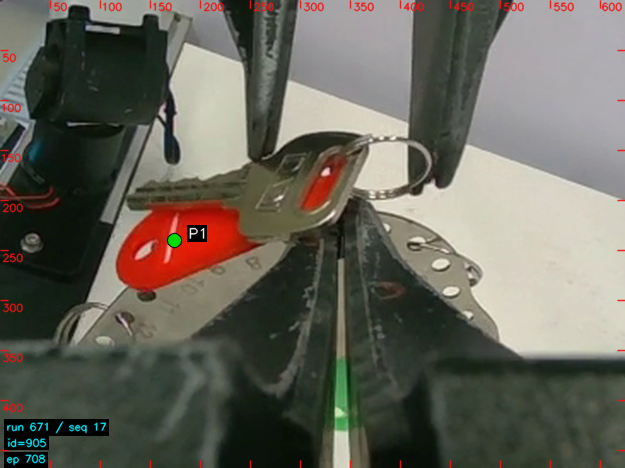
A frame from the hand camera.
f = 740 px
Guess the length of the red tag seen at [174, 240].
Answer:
25 mm
